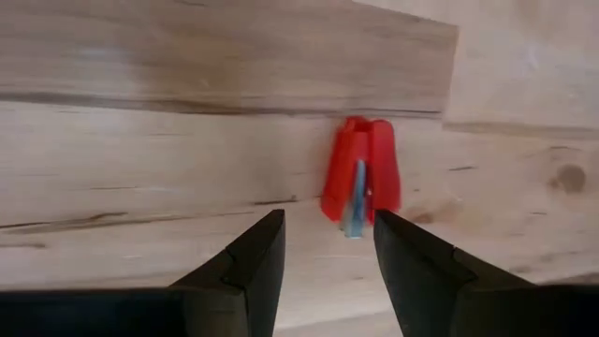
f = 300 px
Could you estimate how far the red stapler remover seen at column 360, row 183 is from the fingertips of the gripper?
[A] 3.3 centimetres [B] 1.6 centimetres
B
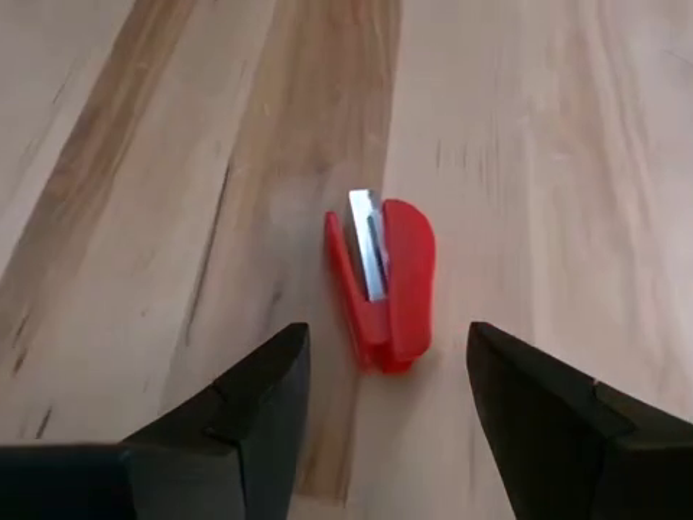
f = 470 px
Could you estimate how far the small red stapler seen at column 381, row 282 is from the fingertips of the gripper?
1.4 centimetres
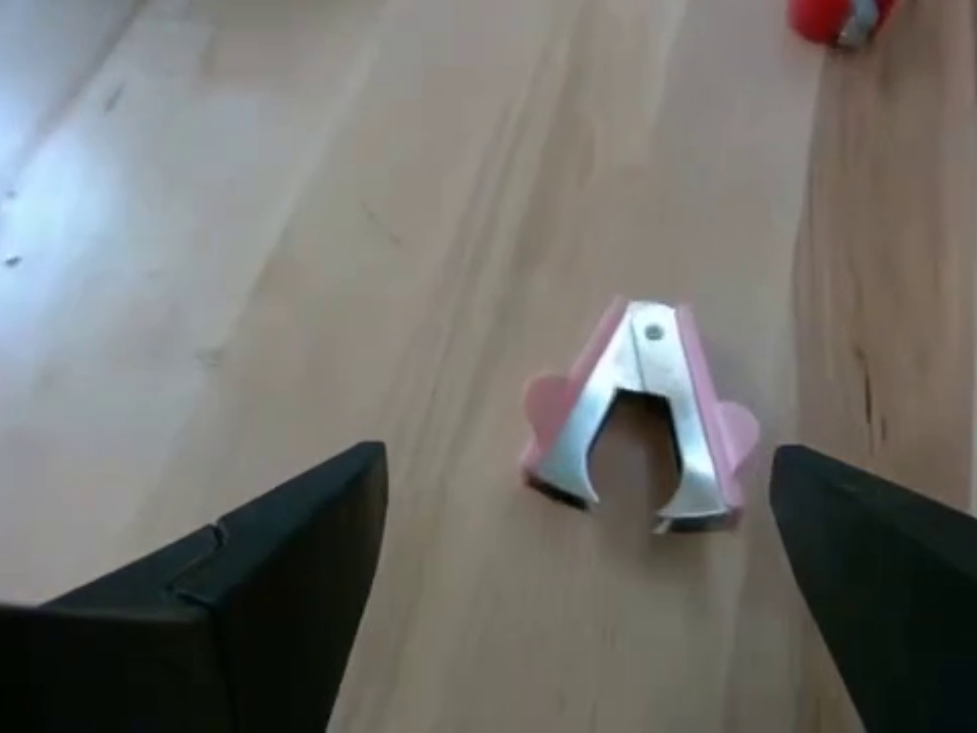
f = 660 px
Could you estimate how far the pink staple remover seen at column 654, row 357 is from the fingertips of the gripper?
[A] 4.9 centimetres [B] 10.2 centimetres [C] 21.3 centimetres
A
